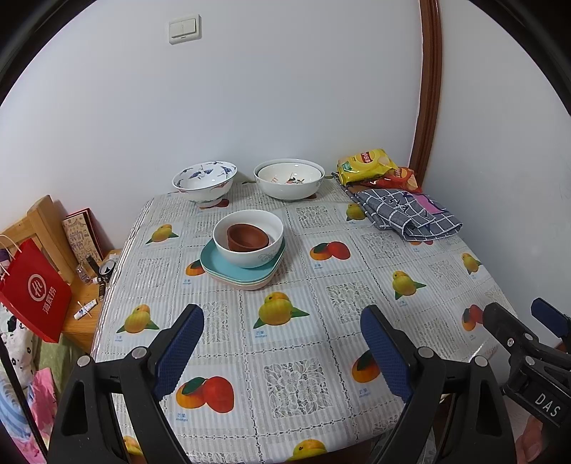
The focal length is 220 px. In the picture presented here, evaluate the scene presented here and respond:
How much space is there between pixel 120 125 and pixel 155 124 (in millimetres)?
126

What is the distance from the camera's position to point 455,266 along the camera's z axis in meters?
0.40

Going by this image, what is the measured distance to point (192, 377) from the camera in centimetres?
24.9

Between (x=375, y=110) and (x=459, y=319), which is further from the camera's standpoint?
(x=375, y=110)

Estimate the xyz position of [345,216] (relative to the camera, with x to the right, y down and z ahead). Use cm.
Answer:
(15.9, -8.1, 53.3)

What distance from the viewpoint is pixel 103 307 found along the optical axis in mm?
317

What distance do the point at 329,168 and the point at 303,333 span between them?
0.58 metres

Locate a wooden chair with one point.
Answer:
(46,228)

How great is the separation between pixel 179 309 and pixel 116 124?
0.61 meters

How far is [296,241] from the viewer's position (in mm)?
460

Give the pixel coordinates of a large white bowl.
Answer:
(289,184)

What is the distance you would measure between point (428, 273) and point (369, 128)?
1.728ft

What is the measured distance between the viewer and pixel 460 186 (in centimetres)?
54.2

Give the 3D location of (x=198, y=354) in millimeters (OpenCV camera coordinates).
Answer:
(-121, 154, 276)

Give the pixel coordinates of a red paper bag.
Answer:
[36, 293]

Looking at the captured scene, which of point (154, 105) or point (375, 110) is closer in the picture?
point (154, 105)

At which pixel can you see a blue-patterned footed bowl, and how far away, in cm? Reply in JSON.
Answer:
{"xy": [203, 180], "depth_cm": 61.1}

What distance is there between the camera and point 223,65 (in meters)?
0.44

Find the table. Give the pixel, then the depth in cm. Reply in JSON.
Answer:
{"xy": [303, 339], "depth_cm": 30.0}

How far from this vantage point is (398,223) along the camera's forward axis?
0.43m

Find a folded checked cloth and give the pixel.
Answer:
(407, 212)

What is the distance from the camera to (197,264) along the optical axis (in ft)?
1.34

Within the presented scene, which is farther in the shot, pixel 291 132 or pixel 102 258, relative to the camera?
pixel 102 258
